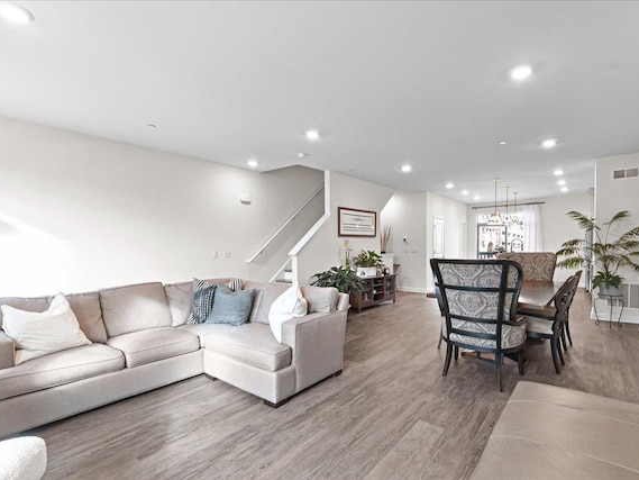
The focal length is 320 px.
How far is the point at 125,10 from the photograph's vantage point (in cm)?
179

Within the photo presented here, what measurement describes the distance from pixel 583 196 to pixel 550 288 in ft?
22.8

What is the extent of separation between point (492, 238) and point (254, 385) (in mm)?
10008

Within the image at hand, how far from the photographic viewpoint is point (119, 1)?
5.65 feet

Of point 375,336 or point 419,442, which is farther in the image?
point 375,336

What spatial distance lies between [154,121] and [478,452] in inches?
157

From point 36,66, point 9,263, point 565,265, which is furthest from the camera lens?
point 565,265

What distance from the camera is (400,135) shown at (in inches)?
150

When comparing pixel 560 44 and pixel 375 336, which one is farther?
pixel 375 336

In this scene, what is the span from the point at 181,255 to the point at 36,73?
8.71 feet

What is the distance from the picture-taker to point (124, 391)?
102 inches

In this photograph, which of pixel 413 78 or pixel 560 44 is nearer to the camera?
pixel 560 44

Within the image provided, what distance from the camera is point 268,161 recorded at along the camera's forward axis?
16.3 ft

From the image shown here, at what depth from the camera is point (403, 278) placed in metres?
8.31

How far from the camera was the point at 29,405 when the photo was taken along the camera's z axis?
2.17 metres

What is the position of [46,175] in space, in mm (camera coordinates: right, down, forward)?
(-2961, -697, 3569)

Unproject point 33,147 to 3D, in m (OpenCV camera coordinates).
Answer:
(-3.03, -0.98, 3.48)

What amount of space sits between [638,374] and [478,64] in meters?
3.18

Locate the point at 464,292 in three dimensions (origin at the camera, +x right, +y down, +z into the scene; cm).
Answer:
(124, 45, 265)

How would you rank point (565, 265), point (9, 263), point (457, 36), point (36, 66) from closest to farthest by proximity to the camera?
point (457, 36), point (36, 66), point (9, 263), point (565, 265)

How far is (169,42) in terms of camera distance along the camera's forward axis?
2.06 m

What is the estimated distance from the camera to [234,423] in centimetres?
226

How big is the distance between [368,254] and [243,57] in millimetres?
4671
